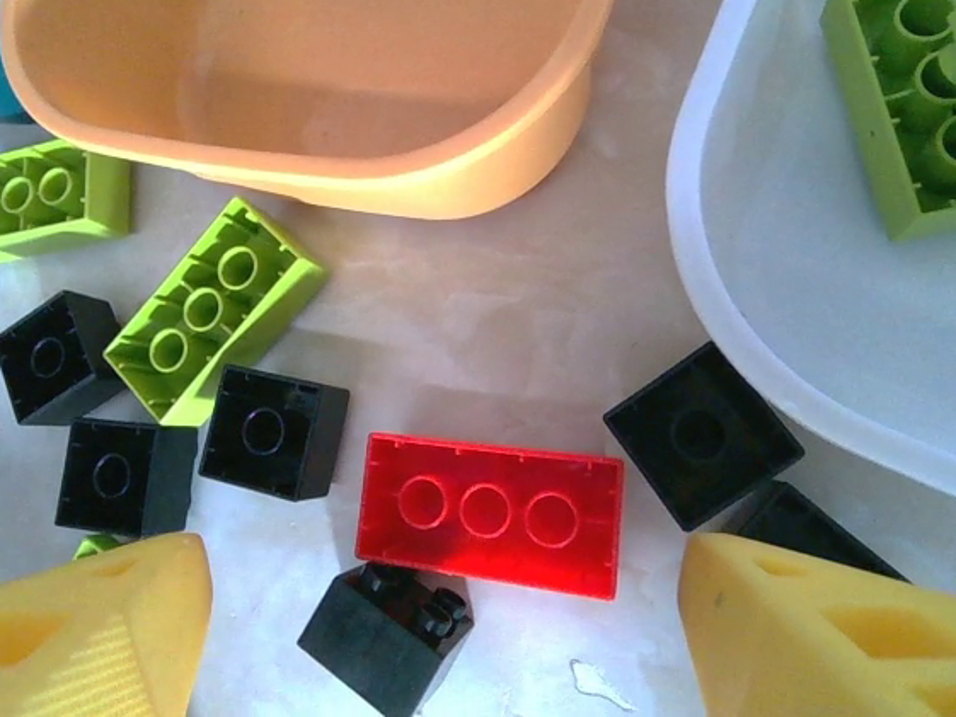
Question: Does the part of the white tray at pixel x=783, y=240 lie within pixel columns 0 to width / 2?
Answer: No

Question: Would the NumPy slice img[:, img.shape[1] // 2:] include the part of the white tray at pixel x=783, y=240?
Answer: Yes

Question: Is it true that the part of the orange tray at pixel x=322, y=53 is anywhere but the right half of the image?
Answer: Yes

